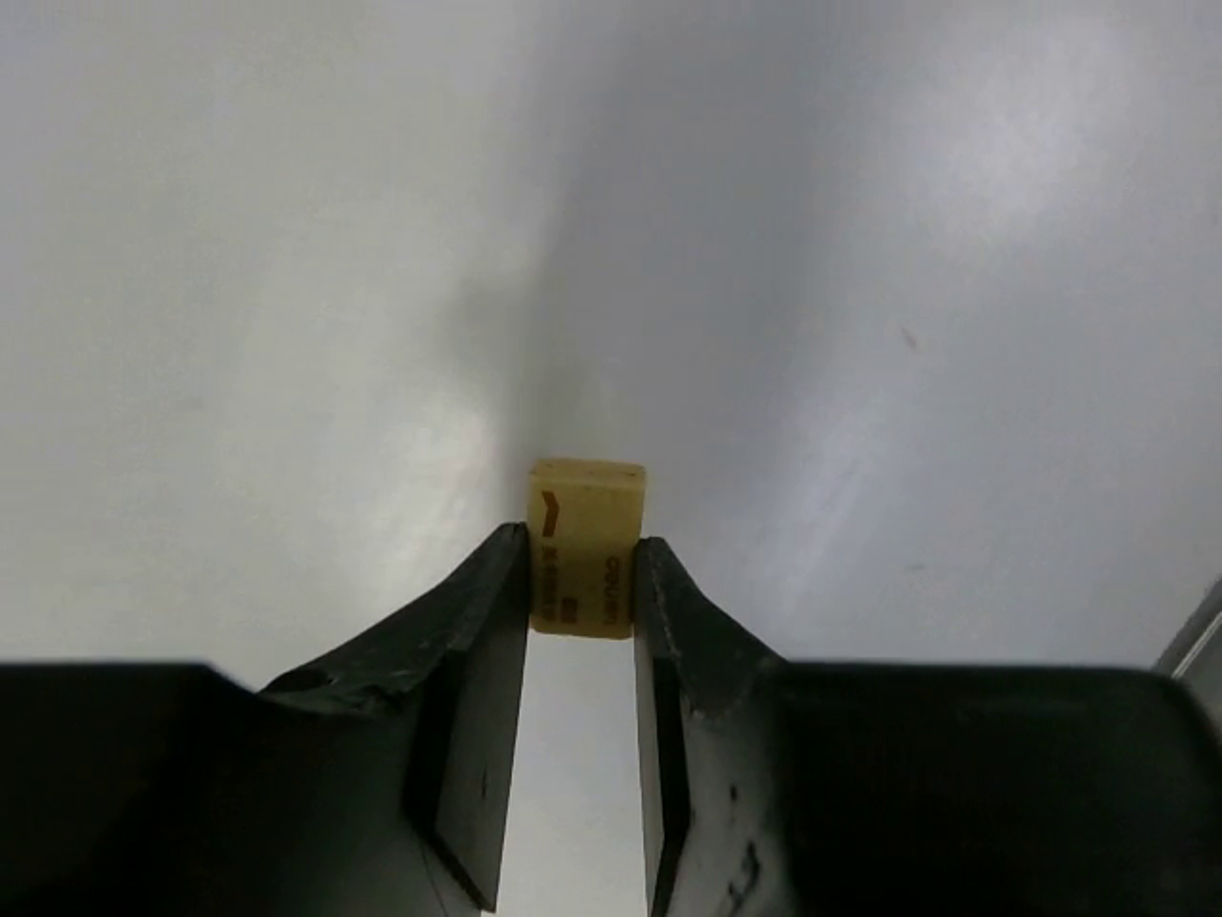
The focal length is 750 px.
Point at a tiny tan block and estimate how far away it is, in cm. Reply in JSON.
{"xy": [587, 497], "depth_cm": 14.1}
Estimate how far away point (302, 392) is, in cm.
18.2
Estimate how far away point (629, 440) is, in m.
0.188
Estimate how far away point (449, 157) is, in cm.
16.9
